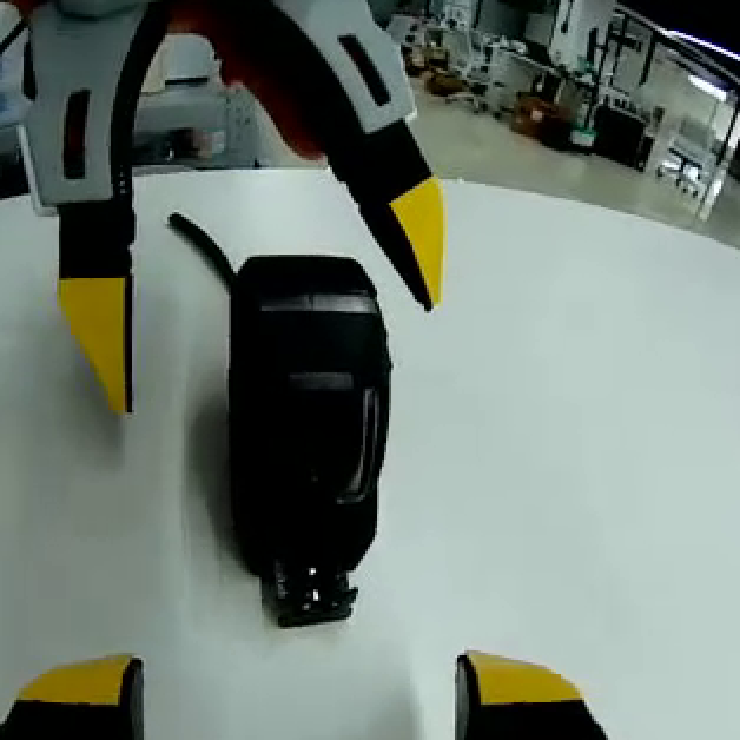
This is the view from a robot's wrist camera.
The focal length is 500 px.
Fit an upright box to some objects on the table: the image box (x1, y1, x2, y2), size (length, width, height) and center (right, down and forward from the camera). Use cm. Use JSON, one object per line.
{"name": "black electronic device", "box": [172, 214, 391, 627], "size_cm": [9.4, 4.6, 8.4], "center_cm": [-2.3, 2.1, 14.9]}

